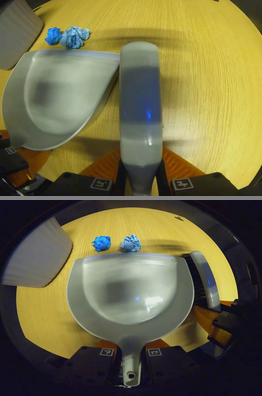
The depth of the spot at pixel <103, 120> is 5.7 in.
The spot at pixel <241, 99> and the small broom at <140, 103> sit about 6.1 in from each other.
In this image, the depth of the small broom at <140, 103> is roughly 3.7 in.
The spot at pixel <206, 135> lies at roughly 4.9 in from the camera.
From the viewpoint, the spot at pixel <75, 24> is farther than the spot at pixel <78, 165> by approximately 1.2 in.
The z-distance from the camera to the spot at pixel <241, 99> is 4.8 in.
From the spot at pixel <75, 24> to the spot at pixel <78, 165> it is 10.8 in.
